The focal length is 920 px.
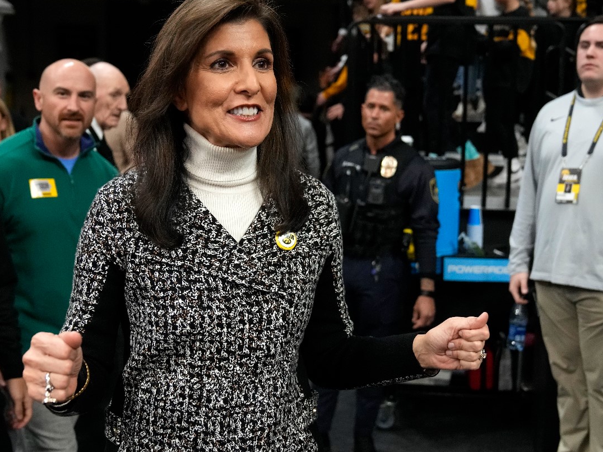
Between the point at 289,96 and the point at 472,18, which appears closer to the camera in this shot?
the point at 289,96

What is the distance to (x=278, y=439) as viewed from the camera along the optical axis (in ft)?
5.58

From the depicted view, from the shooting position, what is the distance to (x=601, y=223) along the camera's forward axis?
411 cm

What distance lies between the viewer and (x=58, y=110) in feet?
11.5

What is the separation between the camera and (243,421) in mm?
1663

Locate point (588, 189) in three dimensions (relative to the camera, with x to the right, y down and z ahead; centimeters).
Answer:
(129, -17, 414)

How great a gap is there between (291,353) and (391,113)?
11.1ft

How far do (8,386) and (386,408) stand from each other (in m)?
3.08

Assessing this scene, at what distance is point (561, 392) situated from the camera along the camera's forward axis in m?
4.48

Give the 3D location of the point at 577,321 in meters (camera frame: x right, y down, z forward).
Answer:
(1.29, 0.45, 4.31)

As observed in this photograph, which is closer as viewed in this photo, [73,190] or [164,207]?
[164,207]

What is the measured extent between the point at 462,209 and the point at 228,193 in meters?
4.29

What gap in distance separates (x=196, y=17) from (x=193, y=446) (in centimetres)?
78

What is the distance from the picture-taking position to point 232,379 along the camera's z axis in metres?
1.66

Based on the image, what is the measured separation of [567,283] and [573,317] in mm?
217

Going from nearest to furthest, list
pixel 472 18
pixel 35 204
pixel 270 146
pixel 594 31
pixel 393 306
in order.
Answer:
pixel 270 146
pixel 35 204
pixel 594 31
pixel 393 306
pixel 472 18

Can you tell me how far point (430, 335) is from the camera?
178 centimetres

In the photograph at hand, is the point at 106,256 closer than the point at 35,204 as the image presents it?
Yes

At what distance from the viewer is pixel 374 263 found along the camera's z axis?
4942mm

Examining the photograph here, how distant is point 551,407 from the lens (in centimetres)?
470

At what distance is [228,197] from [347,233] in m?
3.22

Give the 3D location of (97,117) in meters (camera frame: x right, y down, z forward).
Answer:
(-1.13, -0.60, 5.08)

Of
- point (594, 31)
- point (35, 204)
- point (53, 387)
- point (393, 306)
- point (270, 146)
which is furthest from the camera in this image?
point (393, 306)
